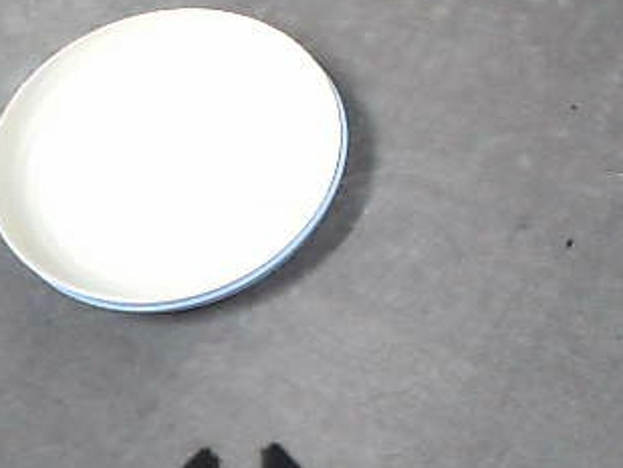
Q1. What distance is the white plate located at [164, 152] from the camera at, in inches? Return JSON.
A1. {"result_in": 20.9}

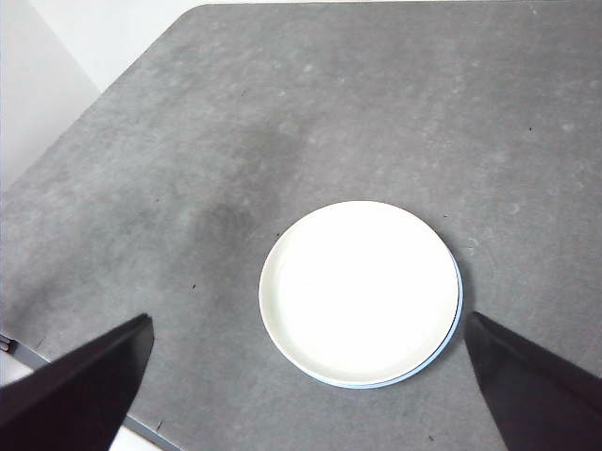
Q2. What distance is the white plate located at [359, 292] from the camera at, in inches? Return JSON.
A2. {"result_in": 18.1}

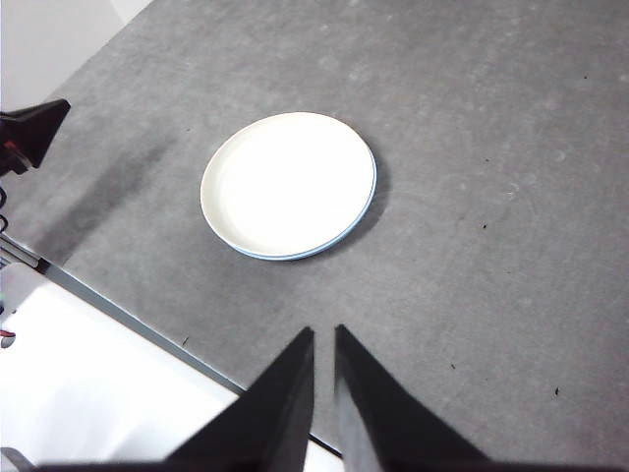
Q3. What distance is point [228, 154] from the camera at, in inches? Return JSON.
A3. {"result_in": 22.3}

